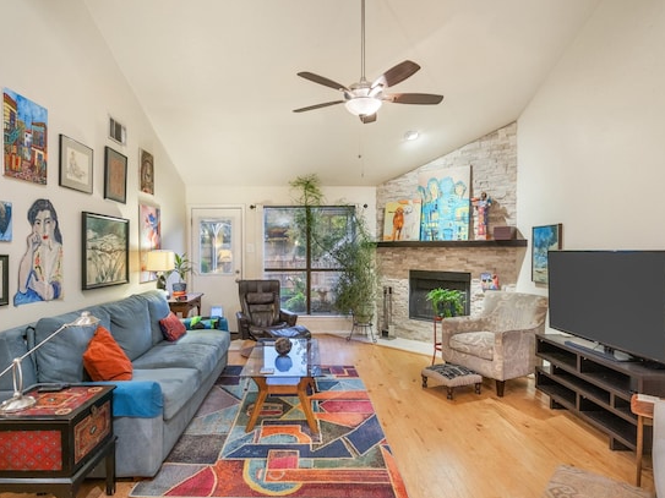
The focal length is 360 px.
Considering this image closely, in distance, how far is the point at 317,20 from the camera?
3.00 metres

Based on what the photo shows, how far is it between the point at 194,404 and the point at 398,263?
3744mm

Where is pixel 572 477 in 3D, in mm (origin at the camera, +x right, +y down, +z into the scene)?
(1349, 1295, 2153)

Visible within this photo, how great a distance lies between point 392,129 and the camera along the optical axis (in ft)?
14.8

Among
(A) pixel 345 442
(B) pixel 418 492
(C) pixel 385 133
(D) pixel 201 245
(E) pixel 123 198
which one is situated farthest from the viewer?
(D) pixel 201 245

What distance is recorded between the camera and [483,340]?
12.2 ft

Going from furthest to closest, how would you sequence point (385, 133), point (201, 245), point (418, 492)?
1. point (201, 245)
2. point (385, 133)
3. point (418, 492)

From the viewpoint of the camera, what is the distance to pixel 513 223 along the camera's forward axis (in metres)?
4.63

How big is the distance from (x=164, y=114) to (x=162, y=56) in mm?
935

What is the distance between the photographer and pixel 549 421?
3.11 metres

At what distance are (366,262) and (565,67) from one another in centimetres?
329

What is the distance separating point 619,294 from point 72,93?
4.46 metres

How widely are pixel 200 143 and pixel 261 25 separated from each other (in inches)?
82.6

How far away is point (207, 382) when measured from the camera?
10.6 ft

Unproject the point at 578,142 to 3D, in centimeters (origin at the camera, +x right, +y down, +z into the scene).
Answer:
(226, -98, 353)

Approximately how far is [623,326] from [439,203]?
2850 mm

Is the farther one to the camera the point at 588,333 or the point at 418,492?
the point at 588,333

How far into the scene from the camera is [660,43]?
2.66 m

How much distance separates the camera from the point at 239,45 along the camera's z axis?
126 inches

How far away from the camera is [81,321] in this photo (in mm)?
1807

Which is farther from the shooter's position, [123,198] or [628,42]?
[123,198]

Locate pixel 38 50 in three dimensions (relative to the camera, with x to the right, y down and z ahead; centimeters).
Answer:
(-210, -142, 248)

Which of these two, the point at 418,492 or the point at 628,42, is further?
the point at 628,42
